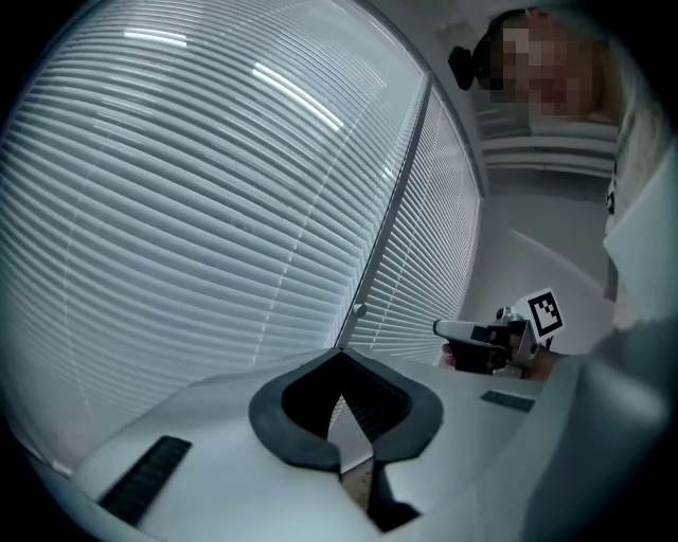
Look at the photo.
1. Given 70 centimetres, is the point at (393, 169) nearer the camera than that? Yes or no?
yes
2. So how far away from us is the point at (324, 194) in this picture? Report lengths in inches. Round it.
12 inches
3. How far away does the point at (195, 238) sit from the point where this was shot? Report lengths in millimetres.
192 millimetres
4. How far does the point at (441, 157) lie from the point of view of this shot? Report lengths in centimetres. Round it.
54 centimetres
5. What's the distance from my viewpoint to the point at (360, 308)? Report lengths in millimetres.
360 millimetres
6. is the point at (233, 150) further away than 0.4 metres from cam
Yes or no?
no
